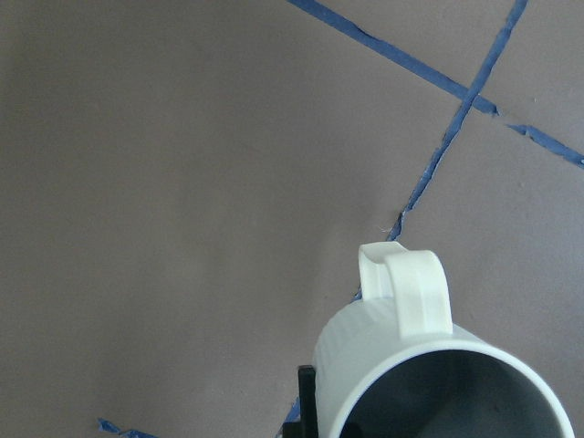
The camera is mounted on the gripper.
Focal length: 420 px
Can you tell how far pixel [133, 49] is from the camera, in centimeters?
31.4

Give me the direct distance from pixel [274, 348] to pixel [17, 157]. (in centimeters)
26.0

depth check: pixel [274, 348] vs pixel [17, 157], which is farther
pixel [274, 348]

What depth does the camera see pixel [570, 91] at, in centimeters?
35.1

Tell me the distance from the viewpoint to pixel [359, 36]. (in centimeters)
32.6

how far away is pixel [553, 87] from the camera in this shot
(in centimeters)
34.8

